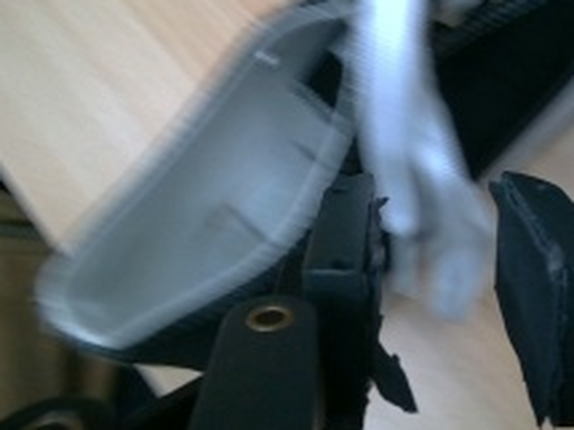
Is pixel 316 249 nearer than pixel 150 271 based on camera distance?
Yes

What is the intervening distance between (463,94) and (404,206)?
0.04 meters

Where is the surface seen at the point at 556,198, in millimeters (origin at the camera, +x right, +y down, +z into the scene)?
(41, -2, 84)

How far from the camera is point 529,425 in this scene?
0.17m

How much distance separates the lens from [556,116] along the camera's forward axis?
0.15m

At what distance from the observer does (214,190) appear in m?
0.15

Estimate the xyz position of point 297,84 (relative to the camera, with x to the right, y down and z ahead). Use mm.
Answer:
(3, -32, 140)

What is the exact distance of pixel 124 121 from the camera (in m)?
0.24

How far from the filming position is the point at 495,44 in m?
0.14

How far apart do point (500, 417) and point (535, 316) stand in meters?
0.11

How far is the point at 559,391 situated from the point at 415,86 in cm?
6.9

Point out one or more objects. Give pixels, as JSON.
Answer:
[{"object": "white lace", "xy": [412, 166]}]

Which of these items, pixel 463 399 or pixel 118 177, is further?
pixel 118 177

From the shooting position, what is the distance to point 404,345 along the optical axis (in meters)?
0.19

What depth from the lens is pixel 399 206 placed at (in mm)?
131

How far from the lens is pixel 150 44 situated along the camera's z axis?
0.778ft

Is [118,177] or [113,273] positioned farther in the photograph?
[118,177]
